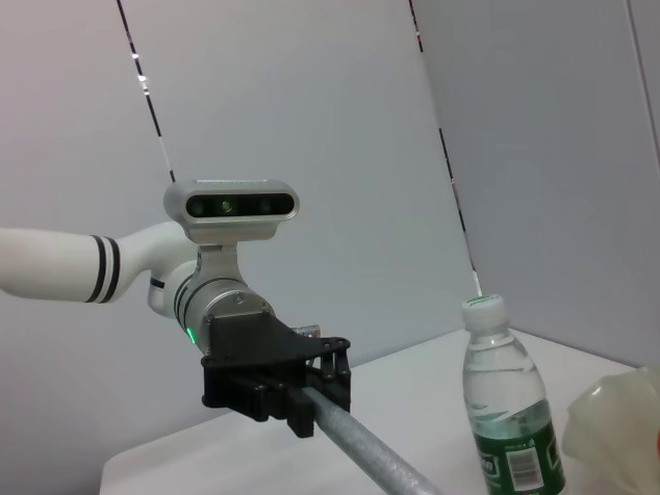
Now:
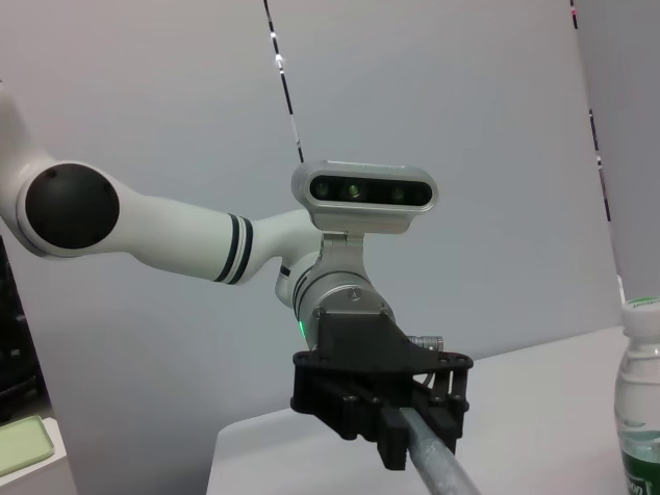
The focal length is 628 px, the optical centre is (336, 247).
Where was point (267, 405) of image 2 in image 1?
[150, 431]
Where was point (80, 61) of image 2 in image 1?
out of view
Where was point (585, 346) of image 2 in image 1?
[450, 341]
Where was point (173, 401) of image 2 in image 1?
[51, 436]
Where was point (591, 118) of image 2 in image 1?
[441, 134]
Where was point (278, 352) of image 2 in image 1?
[160, 374]
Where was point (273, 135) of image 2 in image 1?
[142, 158]
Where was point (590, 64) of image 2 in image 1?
[438, 85]
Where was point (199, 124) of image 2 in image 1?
[62, 149]
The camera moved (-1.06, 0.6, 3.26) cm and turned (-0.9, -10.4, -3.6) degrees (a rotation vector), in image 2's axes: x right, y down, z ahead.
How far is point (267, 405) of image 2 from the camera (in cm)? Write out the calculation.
Same point in image 1: (150, 431)
Lens distortion: small
With the camera's turn undone = (150, 431) rotated by (0.9, 10.4, 3.6) degrees = (259, 406)
Disparity in x = 259 - 267 = -8 px, too small to triangulate
Depth by eye: about 87.1 cm
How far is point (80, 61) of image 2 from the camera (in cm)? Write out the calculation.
Same point in image 1: out of view, so can't triangulate
Depth by eye: about 79.6 cm
